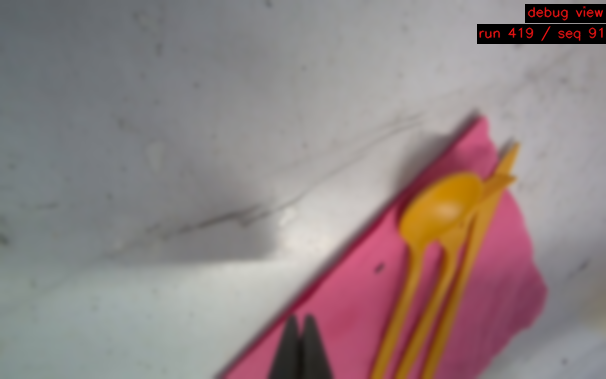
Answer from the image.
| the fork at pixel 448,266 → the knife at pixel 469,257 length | 0.021 m |
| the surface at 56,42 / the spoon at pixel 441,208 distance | 0.154 m |
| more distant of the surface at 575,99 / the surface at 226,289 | the surface at 575,99 |
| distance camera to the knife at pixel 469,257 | 0.157 m |
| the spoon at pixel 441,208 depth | 0.121 m |
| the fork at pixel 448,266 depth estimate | 0.147 m |
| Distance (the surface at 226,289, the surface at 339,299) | 0.060 m |
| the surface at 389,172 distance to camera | 0.121 m |
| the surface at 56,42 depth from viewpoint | 0.069 m |
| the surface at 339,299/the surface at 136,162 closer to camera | the surface at 136,162 |
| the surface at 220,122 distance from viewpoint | 0.089 m |
